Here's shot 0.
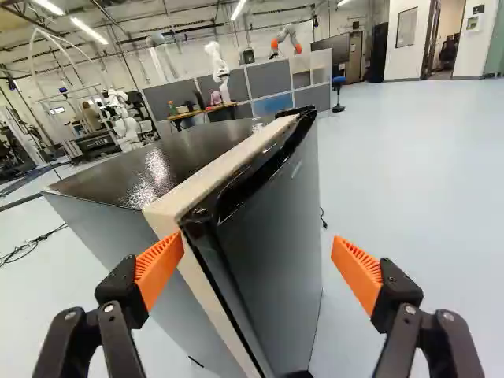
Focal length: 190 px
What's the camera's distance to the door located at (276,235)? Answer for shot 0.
Approx. 1.0 feet

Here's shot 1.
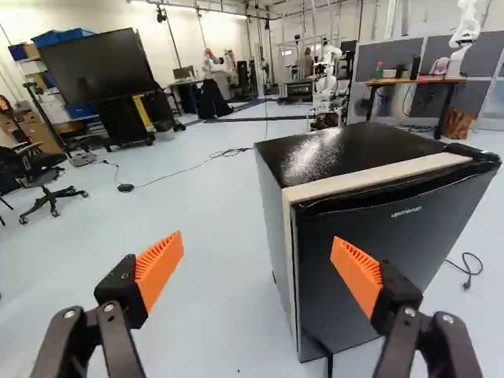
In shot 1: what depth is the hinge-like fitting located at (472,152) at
Approx. 1.3 feet

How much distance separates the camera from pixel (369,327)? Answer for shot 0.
Approx. 2.4 feet

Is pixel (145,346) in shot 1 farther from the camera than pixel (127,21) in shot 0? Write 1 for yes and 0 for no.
0

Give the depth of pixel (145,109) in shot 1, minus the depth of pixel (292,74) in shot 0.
2.1 feet

